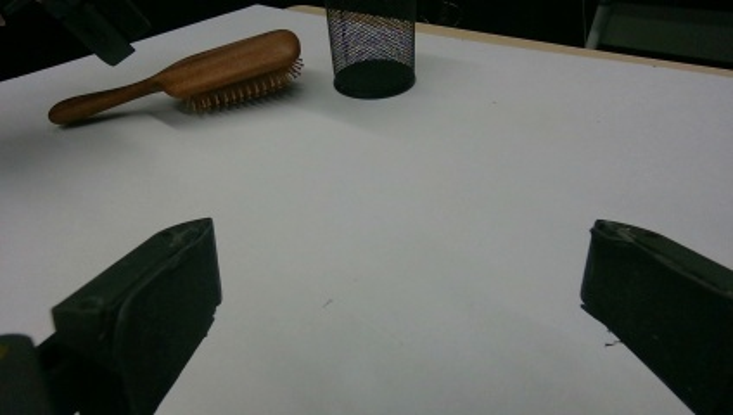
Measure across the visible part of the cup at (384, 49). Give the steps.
True size ~ 7.6 cm
Edge pixels: (331, 49), (414, 49)
Apparent size = 414 - 331 = 83 px
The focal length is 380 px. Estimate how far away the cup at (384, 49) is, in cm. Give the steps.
Distance = focal length * true size / apparent size = 380 * 7.6 / 83 = 34.8 cm
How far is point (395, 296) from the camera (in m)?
0.190
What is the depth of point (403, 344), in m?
0.170
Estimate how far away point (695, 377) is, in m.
0.066
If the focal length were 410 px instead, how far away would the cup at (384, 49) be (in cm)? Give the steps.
Distance = focal length * true size / apparent size = 410 * 7.6 / 83 = 37.5 cm
